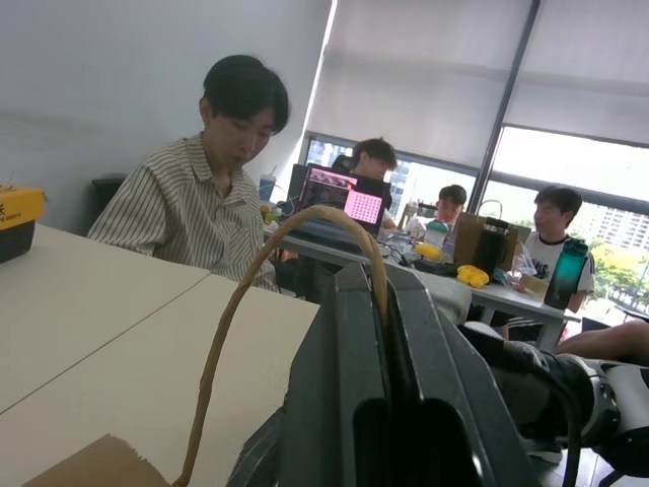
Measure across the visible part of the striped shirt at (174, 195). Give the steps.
Real size ≈ 36.1 cm
Opposite edges: (124, 181), (262, 221)
Apparent size = √((262 − 124)² + (221 − 181)²) = 144 px
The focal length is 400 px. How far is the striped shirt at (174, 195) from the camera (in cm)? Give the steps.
Depth = focal length × real size ÷ apparent size = 400 × 36.1 ÷ 144 = 100.3 cm
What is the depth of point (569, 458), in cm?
27.5
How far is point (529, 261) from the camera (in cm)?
138.3
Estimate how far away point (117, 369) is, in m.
0.394
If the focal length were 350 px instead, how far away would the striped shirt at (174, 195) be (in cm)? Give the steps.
Depth = focal length × real size ÷ apparent size = 350 × 36.1 ÷ 144 = 87.7 cm
